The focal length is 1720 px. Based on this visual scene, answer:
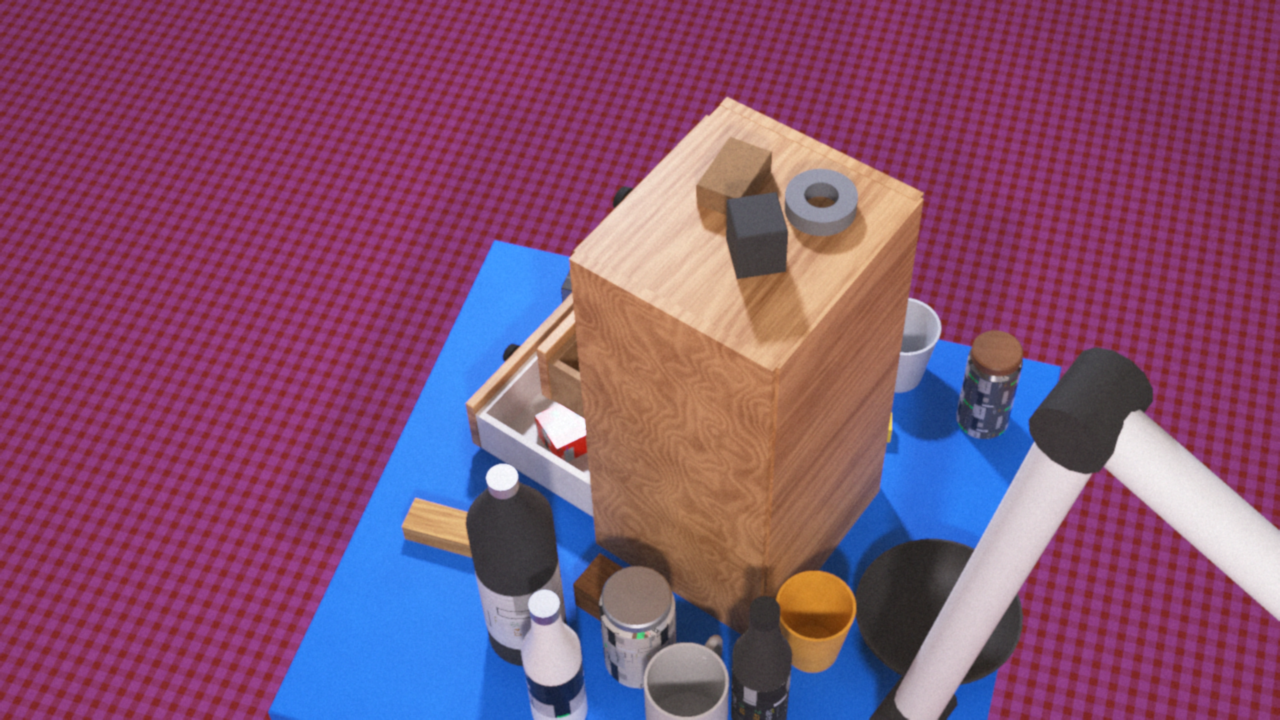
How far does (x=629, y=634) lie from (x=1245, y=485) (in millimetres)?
1605

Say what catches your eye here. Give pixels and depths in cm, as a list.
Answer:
- block (756, 235): 151.4 cm
- box (733, 174): 159.9 cm

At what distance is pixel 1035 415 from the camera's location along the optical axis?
115.4 cm

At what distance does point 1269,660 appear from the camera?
109.32 inches

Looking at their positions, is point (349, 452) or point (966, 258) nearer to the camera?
point (349, 452)

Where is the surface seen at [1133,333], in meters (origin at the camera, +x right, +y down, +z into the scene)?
(0.912, -0.049, 3.184)

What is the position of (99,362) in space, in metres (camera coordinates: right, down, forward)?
(-1.008, 0.005, 3.213)

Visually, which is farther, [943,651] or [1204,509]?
[943,651]

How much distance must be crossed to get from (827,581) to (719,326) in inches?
17.09

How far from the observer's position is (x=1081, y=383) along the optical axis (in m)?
1.146

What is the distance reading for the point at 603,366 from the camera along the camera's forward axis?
1.678m

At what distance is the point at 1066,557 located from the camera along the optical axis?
9.522 ft

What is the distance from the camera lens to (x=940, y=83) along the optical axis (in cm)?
359.3

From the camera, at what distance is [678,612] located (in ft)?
6.308

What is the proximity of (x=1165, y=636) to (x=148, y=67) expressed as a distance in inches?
93.08

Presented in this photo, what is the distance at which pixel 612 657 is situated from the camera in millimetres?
1830

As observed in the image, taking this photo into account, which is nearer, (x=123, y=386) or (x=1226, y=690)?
(x=1226, y=690)

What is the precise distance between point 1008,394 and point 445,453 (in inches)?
26.18
